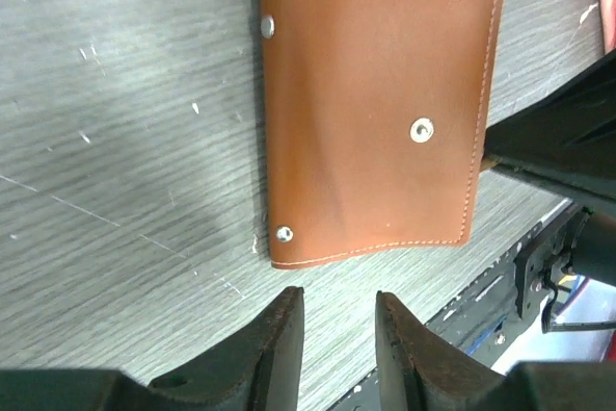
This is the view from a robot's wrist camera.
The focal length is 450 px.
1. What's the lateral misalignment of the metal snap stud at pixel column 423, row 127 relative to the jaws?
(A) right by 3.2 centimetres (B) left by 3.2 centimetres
A
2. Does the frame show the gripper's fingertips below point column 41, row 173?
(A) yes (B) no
A
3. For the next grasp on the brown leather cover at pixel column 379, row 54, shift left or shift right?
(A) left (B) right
B
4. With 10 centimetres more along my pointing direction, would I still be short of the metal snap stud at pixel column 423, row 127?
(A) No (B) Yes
A
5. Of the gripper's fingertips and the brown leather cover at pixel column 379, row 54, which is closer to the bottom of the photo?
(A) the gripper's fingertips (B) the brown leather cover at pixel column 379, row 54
A
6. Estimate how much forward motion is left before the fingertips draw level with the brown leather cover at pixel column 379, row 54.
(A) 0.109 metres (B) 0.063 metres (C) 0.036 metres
B
